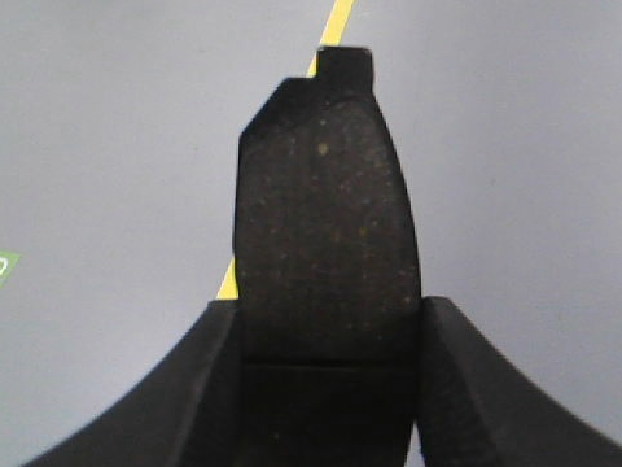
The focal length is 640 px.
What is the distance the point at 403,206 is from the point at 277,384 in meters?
0.04

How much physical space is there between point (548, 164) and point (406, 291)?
4.882 feet

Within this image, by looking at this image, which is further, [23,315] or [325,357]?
[23,315]

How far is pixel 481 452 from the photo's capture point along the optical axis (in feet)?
0.26

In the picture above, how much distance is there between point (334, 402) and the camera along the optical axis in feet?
0.37

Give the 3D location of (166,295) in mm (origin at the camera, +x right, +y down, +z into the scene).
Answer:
(-277, 117, 1254)

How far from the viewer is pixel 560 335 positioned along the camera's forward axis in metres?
1.25

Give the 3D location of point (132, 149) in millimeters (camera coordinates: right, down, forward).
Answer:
(-403, -190, 1458)

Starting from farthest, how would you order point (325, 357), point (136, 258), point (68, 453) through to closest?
1. point (136, 258)
2. point (325, 357)
3. point (68, 453)

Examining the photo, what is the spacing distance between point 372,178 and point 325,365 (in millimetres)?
34

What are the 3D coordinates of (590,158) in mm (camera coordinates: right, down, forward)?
(655, -175, 1485)

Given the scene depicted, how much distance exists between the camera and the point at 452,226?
4.523ft

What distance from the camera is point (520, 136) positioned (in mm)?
1338

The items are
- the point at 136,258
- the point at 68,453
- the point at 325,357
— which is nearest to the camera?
the point at 68,453

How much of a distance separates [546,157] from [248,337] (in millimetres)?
1504

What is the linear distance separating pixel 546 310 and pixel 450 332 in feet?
4.17

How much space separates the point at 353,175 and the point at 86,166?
1.44m

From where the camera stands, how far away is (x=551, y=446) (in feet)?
0.24

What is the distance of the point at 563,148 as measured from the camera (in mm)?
1511

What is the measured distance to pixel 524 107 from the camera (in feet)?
4.46

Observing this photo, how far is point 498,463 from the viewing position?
0.07 meters

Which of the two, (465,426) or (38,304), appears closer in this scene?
(465,426)

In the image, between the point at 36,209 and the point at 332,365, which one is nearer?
the point at 332,365
